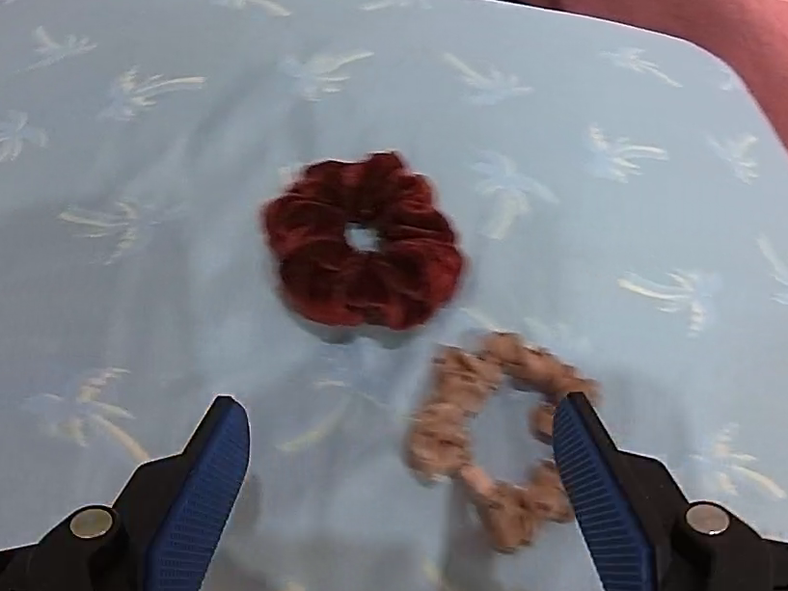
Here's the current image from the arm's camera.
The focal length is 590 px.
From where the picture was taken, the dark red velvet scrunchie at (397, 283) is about 20.4 centimetres away.
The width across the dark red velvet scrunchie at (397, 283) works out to 6.6 centimetres.
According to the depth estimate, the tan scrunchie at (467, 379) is 20.3 centimetres from the camera.
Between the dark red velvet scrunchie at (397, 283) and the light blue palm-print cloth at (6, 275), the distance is 16.5 centimetres.
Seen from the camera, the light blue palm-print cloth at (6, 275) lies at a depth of 20.9 centimetres.
